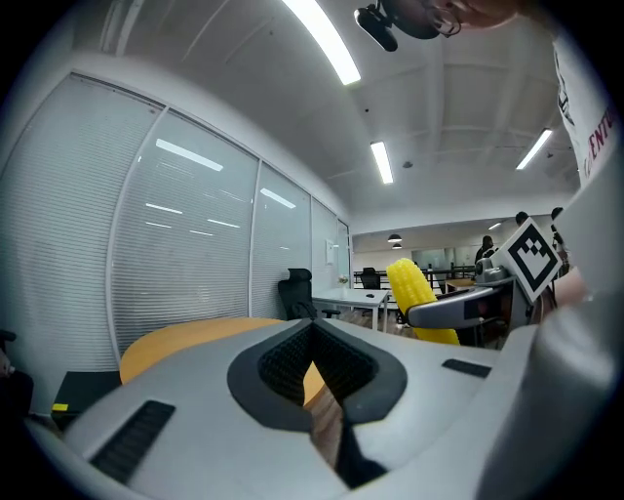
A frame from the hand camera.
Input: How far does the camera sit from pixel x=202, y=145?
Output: Close to 0.94 metres.
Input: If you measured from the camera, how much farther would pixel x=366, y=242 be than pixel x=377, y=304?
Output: 4.59 metres farther.
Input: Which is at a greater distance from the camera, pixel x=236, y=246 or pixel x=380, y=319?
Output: It's pixel x=380, y=319.
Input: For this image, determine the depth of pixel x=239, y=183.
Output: About 1.28 metres from the camera.
